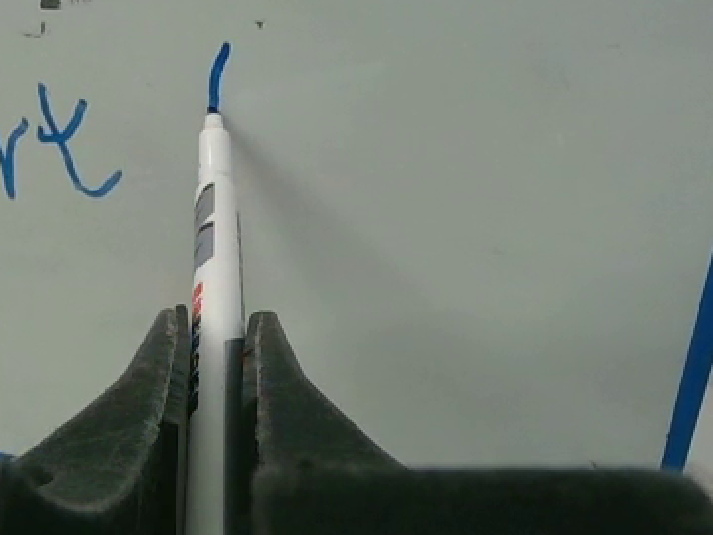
How distant is the short new stroke at <220, 68> from the white marker at <212, 245>? Roughly is fine.
6 cm
Work out how far the spot at <682, 257> is from the camera's viewpoint. Roughly is fine.
The camera is 19 cm from the spot at <682, 257>.
From the camera, how far is the short new stroke at <220, 68>? Roughly is fine.
Maybe 19 cm.
Please report the distance between the lens and the spot at <559, 38>. Roughly is fine.
17 cm from the camera.
The white marker at <212, 245> or the spot at <309, 340>: which one is farther away from the camera?
The farther one is the spot at <309, 340>.
